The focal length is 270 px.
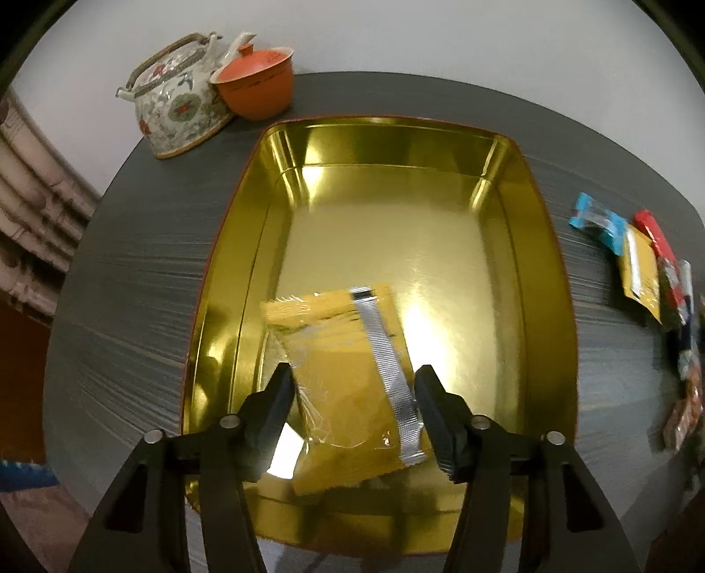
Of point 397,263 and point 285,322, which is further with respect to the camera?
point 397,263

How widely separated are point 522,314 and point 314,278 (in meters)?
0.137

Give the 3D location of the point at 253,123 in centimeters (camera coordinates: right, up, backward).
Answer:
(-11.2, 19.6, -24.7)

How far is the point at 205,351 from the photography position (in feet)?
0.383

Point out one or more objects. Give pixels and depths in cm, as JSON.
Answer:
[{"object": "lidded cup", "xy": [258, 84], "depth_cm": 19.0}, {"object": "snack packet", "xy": [348, 375], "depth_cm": 11.7}, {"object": "teapot", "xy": [176, 106], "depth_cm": 18.8}, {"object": "table", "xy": [146, 247], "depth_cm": 19.7}, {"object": "tin tray", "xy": [547, 265], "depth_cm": 12.6}]

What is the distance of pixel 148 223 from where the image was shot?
20.8cm

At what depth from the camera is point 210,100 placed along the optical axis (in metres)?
0.210

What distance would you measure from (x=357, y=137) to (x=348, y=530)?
258 millimetres

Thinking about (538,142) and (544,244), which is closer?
(544,244)

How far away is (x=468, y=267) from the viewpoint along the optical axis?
16.7 centimetres

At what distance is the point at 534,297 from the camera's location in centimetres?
14.1

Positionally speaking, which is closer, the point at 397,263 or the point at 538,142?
the point at 397,263

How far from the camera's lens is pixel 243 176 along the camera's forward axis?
142 millimetres

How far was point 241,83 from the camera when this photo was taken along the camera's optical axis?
18.2cm

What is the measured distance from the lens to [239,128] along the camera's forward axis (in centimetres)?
24.6

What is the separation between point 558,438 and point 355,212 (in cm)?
17.6

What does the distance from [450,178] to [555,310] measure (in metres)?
0.130

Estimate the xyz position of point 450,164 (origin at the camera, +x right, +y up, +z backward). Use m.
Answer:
(0.076, 0.104, -0.186)
